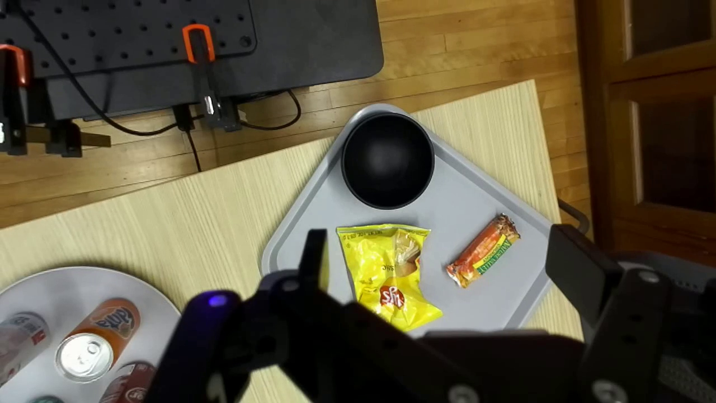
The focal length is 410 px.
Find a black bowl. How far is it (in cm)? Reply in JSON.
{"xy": [389, 153], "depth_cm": 56.6}
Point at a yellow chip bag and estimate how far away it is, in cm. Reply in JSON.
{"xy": [381, 247], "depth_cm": 55.7}
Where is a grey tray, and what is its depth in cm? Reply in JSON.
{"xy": [463, 199], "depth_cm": 61.3}
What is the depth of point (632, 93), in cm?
122.5
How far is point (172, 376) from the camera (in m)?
0.08
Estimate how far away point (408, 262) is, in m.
0.57
